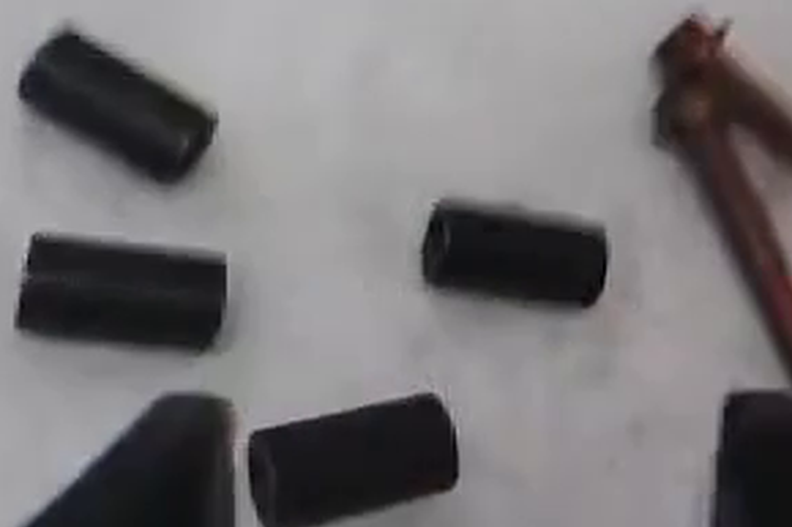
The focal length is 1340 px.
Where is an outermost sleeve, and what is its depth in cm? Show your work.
Location: (353, 460)
Edge pixels: (252, 486), (454, 441)
Span in the image = sqrt((454 - 252)**2 + (486 - 441)**2) = 207 px
Physical span ~ 3.5 cm
Depth = focal length * physical span / span in the image = 1340 * 3.5 / 207 = 22.7 cm
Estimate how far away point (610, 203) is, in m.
0.29
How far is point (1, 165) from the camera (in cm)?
25.0
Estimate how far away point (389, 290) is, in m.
0.26
